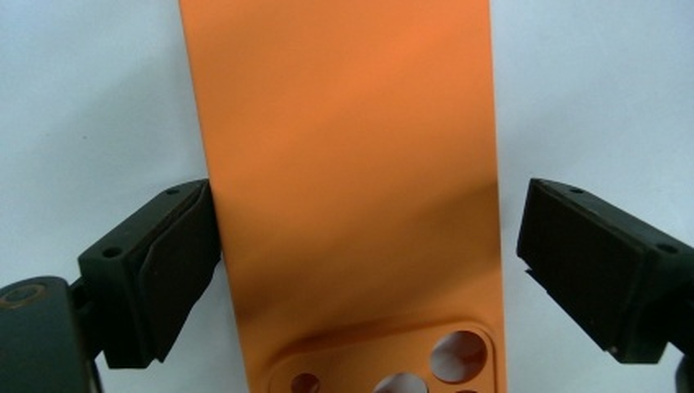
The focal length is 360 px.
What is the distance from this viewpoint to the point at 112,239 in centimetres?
6.3

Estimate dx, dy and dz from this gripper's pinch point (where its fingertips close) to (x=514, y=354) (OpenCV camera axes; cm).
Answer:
(4.7, 4.7, 0.7)

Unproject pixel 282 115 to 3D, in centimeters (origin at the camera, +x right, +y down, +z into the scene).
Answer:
(-1.4, -1.8, 8.1)

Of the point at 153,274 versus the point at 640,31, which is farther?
the point at 640,31

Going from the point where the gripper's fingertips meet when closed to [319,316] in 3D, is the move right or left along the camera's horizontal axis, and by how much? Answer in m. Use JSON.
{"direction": "left", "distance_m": 0.017}

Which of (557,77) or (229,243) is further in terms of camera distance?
(557,77)

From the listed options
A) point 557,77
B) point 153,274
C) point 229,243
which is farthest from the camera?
point 557,77

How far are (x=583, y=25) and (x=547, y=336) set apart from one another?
0.10 metres

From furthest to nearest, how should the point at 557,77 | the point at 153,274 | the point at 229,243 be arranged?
1. the point at 557,77
2. the point at 229,243
3. the point at 153,274

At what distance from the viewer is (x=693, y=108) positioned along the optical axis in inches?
4.48

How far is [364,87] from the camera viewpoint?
0.269ft

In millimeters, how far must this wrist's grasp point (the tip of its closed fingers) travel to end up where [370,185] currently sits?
28

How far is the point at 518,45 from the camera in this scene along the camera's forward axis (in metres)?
0.10

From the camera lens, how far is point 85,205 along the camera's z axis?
95 mm

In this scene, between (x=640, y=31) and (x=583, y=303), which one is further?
(x=640, y=31)

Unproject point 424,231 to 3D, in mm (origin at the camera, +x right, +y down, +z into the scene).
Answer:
(20, 9, 89)

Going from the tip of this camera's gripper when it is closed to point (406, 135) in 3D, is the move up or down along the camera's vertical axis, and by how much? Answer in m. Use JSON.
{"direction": "up", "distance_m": 0.021}

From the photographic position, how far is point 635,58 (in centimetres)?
10.9

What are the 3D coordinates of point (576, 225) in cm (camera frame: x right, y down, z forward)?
(4.8, 0.6, 7.2)

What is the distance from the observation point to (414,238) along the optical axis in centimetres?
8.9

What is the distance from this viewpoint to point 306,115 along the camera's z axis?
0.08m

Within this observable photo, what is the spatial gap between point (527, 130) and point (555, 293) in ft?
0.17

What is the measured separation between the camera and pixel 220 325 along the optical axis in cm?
10.4

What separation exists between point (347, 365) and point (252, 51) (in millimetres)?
79

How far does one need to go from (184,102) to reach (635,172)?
0.461 ft

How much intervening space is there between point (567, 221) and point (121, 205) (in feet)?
0.36

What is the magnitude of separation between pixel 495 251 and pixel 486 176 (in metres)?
0.02
